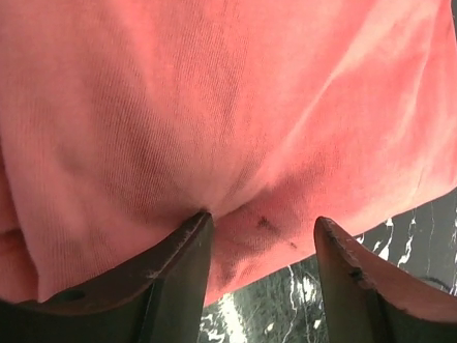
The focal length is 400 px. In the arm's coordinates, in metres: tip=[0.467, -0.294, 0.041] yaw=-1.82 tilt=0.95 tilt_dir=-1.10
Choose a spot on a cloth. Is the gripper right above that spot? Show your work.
Cloth: at (139, 75)
Where the gripper would land: (243, 217)
Error right in the image ≈ -0.045 m
Error up in the image ≈ 0.056 m
Image right, in the arm's axes = (cos(yaw), sin(yaw)) = (cos(-1.82), sin(-1.82)) = (-0.247, -0.969)
Image up, in the arm's axes = (-sin(yaw), cos(yaw)) = (0.969, -0.247)
Move = error right × image right + error up × image up = -0.045 × (-0.247, -0.969) + 0.056 × (0.969, -0.247) = (0.065, 0.030) m
Goal = tip + move = (0.467, -0.294) + (0.065, 0.030) = (0.532, -0.264) m
Distance to move = √(0.065² + 0.030²) = 0.072 m
Lined up (within 0.02 m)? 0.072 ≥ 0.02, so no
